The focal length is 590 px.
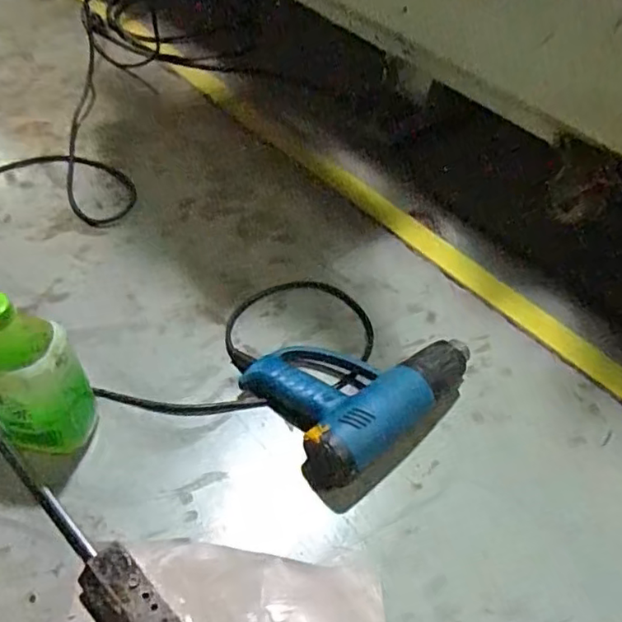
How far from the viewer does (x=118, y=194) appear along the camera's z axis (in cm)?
89.4

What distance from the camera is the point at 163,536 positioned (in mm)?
591

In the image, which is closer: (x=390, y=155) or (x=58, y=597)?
(x=58, y=597)

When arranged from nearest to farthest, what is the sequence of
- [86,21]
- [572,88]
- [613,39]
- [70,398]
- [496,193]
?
[70,398] → [613,39] → [572,88] → [496,193] → [86,21]

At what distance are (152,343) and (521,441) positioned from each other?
18.33 inches

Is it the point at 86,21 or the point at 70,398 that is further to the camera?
the point at 86,21

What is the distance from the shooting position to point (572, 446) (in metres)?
0.694

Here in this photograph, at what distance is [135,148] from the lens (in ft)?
3.125

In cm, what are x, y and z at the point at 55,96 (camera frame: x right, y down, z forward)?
(-44.3, -37.1, 102.6)

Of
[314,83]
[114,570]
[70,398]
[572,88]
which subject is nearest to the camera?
[114,570]

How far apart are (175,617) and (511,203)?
71.7 cm

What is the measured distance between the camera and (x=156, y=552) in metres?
0.580

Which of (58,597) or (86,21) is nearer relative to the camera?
(58,597)

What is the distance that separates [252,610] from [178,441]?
0.661 ft

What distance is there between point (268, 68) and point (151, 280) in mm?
460

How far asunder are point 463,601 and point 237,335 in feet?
1.316

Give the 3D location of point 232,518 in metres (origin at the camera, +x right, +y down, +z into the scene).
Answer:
(-0.083, 0.220, 0.610)

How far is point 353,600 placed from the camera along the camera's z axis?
569 mm

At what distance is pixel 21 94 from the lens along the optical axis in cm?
104.1

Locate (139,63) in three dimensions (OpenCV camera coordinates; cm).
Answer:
(-31.2, -45.0, 108.0)

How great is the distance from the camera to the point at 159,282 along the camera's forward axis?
0.799 m

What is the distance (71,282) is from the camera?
787 millimetres

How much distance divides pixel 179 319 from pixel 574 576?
1.779ft
